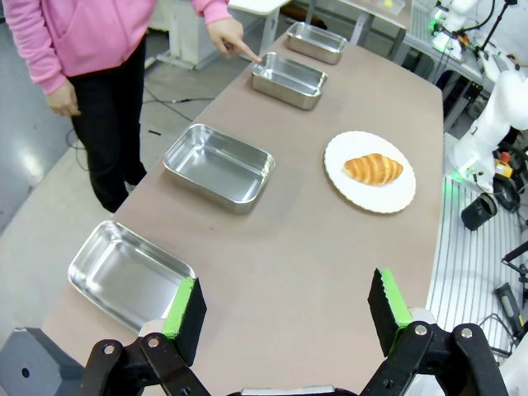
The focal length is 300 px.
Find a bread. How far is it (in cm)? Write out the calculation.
Location: (373, 169)
Endpoints: (373, 153), (373, 185)
Apparent size = 185 − 153 = 32 px
True size ≈ 6.8 cm
Distance from the camera = focal length × true size ÷ apparent size = 300 × 6.8 ÷ 32 = 63.8 cm
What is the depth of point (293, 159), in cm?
62.9
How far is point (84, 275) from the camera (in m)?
0.41
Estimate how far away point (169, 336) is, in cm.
10.6
